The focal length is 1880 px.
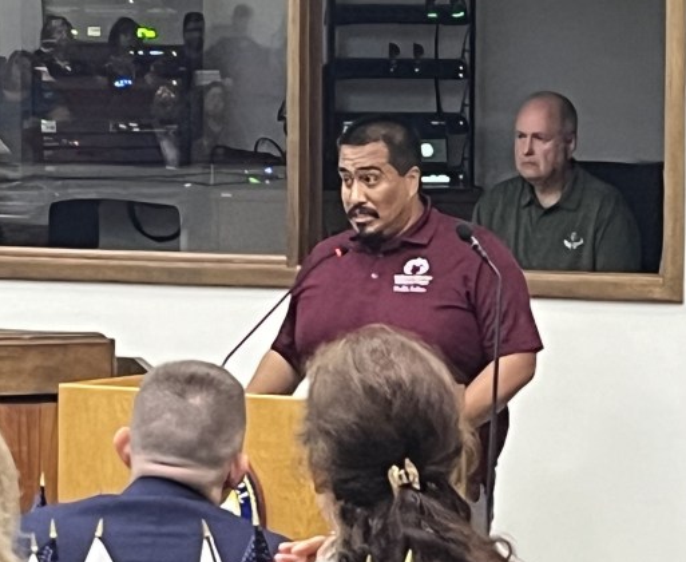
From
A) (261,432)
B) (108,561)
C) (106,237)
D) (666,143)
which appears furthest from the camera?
(106,237)

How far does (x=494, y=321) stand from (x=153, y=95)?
2.42 meters

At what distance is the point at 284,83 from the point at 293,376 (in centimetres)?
170

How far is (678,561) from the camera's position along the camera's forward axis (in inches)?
226

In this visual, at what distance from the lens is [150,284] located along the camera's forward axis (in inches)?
257

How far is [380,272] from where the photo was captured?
5076 mm

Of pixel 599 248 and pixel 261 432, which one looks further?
pixel 599 248

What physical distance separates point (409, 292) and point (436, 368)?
2331mm

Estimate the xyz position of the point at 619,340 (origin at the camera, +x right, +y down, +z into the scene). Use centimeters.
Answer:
(85, 18, 579)

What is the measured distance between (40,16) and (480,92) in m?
1.83

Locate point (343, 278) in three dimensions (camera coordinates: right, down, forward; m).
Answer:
(0.00, -0.01, 5.10)

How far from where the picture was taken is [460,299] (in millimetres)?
4913

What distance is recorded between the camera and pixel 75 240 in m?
6.82

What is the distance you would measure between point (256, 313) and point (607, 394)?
125 centimetres

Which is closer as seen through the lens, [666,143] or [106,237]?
[666,143]

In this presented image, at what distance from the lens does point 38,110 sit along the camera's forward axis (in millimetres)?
6959

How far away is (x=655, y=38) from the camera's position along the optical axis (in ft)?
21.7

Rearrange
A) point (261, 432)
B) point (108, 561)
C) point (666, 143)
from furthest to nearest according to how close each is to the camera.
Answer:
point (666, 143)
point (261, 432)
point (108, 561)

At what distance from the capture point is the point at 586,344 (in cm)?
584

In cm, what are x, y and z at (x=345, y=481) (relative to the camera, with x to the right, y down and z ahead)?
(0, 28, 260)

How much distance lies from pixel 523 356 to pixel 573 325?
1.06m

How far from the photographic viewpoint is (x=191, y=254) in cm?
658
